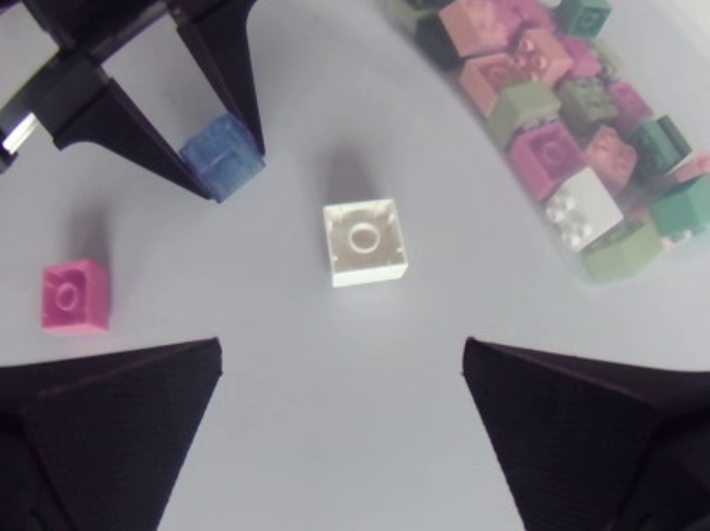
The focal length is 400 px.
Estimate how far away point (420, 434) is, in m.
0.158
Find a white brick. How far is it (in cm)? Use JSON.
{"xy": [367, 240], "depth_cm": 16.7}
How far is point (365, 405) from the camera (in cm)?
16.2
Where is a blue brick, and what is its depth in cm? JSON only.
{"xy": [221, 160], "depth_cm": 17.1}
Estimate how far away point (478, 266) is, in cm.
18.6
